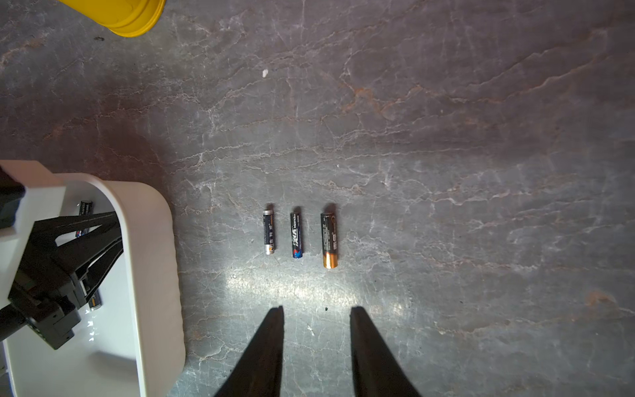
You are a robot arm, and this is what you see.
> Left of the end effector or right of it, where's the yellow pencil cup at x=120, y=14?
To center on the yellow pencil cup at x=120, y=14, the arm must translate left.
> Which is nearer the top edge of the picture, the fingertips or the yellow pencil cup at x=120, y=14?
The yellow pencil cup at x=120, y=14 is closer to the top edge than the fingertips.
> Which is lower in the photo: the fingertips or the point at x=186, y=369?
In the photo, the point at x=186, y=369 appears lower than the fingertips.
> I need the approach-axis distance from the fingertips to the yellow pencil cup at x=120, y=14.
The along-axis distance from the fingertips to the yellow pencil cup at x=120, y=14 works out to 19.9 cm.
